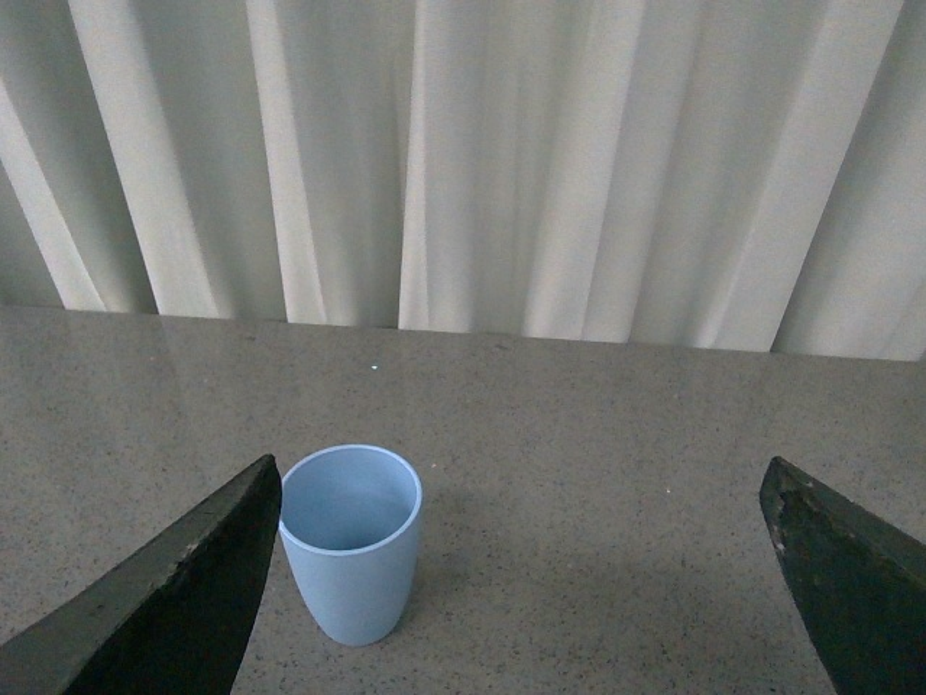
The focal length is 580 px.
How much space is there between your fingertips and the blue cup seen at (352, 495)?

around 276mm

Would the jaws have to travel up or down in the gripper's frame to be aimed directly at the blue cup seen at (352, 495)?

down

